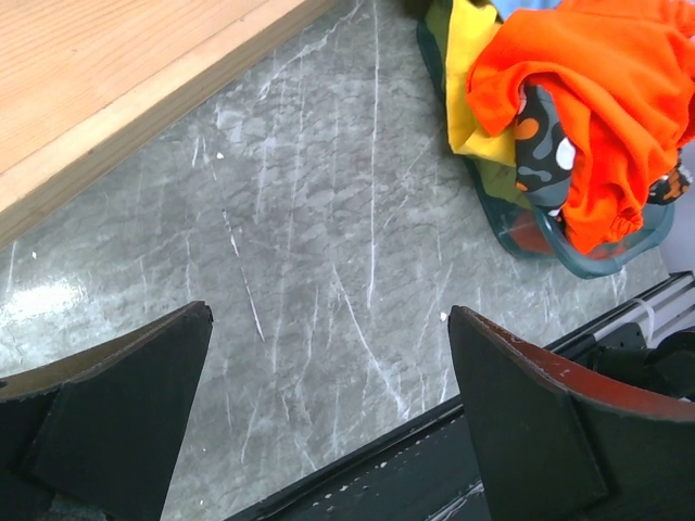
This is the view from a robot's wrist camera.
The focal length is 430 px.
Find the depth of the surface at (268, 286). Reply in plain English.
=> 331mm.
Tell me the distance between the surface at (546, 198) and the surface at (21, 286). Reply in plain English.
=> Around 372mm.
How much depth separates the surface at (30, 394) from the surface at (460, 143)? Reply in plain English.
=> By about 319mm.
Out of the surface at (21, 286) and the surface at (369, 217), which one is the farther away? Reply in plain English.
=> The surface at (369, 217), by depth.
Could you estimate how far the surface at (546, 198) is from the camera? Reply in plain English.
=> Somewhere near 333mm.
Compute the depth of the surface at (270, 472) in camera coordinates. Reply in plain English.
=> Depth: 306mm.
Distance, the surface at (369, 217) to the surface at (270, 472)? Reply in plain English.
=> Approximately 223mm.
